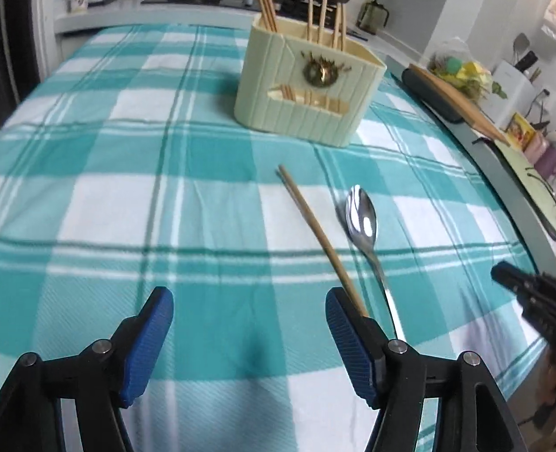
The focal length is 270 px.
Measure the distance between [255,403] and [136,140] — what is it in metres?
0.266

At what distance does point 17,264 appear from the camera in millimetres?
138

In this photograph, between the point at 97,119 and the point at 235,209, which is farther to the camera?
the point at 97,119

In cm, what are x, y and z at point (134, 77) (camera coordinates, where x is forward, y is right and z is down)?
(33.3, -21.4, -22.9)

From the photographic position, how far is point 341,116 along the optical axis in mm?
301

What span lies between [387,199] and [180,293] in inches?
9.73

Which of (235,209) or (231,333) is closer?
(231,333)

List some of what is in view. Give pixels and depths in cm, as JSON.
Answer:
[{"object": "checked tablecloth", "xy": [107, 175], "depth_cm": 21.5}, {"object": "single wooden chopstick", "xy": [321, 237], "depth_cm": 23.5}, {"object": "cream utensil holder", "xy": [307, 81], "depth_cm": 26.4}, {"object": "metal spoon", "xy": [365, 232], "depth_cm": 24.2}]

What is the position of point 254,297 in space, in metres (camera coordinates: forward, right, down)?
(0.189, -0.016, 0.050)

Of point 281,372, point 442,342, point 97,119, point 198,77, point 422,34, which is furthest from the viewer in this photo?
point 422,34

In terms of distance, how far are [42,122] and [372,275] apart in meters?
0.413

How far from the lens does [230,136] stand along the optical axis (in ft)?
0.960

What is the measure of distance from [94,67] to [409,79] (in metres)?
0.765

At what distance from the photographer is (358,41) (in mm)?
702

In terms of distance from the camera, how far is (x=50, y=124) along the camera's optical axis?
0.231m

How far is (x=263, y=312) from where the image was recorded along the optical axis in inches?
7.26

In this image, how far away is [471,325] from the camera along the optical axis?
0.228 meters

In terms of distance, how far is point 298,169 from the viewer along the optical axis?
287 mm
